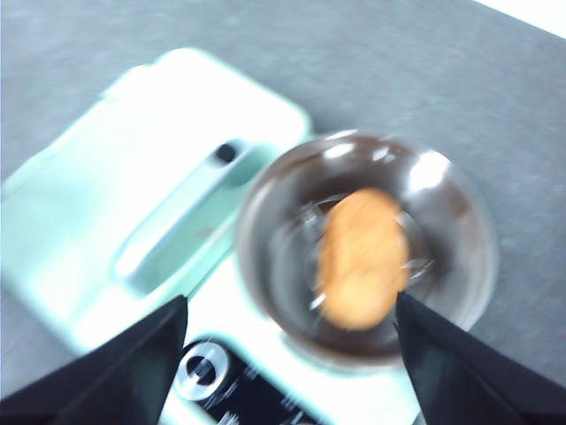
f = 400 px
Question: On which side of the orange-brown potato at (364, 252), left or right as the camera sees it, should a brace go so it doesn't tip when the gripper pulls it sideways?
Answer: left

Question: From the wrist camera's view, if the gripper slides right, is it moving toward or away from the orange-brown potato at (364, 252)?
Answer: toward

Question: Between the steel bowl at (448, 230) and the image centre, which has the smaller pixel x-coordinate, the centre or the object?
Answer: the centre

